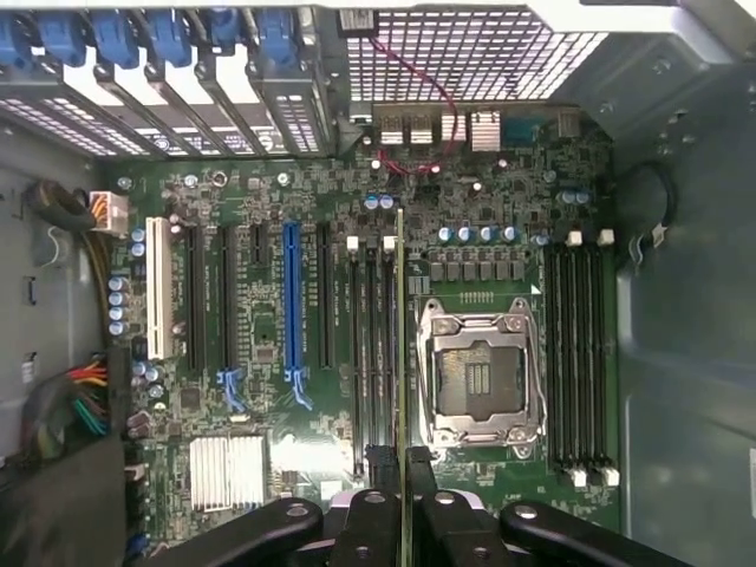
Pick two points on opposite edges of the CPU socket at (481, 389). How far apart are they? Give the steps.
Actual size ≈ 8.3 cm
Endpoints: (481, 313), (481, 445)
Size in pixels = 445 - 313 = 132 px
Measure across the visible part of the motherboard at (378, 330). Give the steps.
Actual size ≈ 31.7 cm
Endpoints: (115, 339), (613, 322)
Size in pixels = √((613 - 115)² + (339 - 322)²) = 498 px
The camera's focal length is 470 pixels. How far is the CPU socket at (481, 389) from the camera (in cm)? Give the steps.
Depth = focal length × actual size / size in pixels = 470 × 8.3 / 132 = 29.6 cm
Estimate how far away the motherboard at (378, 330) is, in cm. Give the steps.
Depth = focal length × actual size / size in pixels = 470 × 31.7 / 498 = 29.9 cm
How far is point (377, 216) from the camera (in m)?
0.29
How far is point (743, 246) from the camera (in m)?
0.20
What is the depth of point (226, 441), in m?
0.29
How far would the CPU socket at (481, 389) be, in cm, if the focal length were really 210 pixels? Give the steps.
Depth = focal length × actual size / size in pixels = 210 × 8.3 / 132 = 13.2 cm
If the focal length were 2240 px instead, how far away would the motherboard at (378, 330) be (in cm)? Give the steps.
Depth = focal length × actual size / size in pixels = 2240 × 31.7 / 498 = 142.6 cm
